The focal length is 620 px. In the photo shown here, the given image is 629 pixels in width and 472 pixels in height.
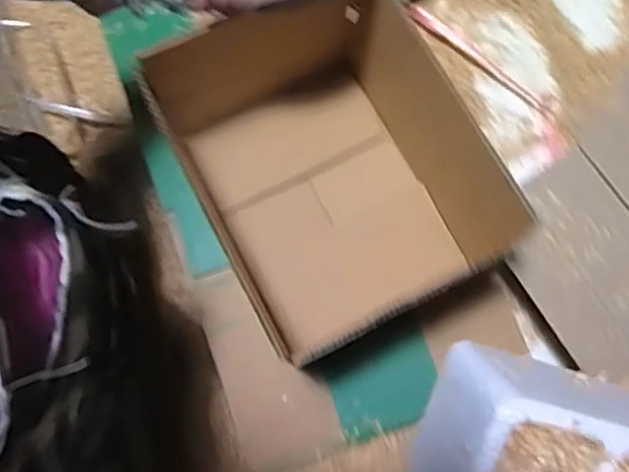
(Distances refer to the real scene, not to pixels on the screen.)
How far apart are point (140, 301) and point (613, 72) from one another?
0.553 meters

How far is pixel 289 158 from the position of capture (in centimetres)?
60.9

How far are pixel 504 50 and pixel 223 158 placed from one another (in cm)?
32.0

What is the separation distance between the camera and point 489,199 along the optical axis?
0.497 meters

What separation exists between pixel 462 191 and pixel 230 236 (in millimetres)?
221

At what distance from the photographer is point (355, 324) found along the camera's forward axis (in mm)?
577

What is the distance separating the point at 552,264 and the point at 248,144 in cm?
30.1

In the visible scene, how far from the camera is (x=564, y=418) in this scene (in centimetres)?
28.9

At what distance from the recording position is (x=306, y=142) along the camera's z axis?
612mm

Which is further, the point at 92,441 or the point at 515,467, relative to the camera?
the point at 92,441

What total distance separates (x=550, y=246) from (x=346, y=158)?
0.205 metres

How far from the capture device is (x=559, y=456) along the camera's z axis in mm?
286

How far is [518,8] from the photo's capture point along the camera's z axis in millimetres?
643

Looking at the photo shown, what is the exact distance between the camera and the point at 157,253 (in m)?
0.699

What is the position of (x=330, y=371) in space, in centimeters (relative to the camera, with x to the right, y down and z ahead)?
(1.6, 12.4, 59.5)

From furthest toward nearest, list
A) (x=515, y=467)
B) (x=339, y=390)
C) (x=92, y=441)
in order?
(x=339, y=390) → (x=92, y=441) → (x=515, y=467)

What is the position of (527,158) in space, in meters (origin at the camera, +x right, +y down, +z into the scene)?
(0.217, -0.079, 0.620)

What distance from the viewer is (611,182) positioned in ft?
1.795

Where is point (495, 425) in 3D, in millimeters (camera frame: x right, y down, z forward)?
(81, 83, 287)

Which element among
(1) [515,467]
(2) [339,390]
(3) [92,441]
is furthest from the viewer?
(2) [339,390]

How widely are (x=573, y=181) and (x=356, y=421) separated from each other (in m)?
0.292

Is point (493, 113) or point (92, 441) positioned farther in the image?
point (493, 113)

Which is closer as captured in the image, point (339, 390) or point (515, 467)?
point (515, 467)
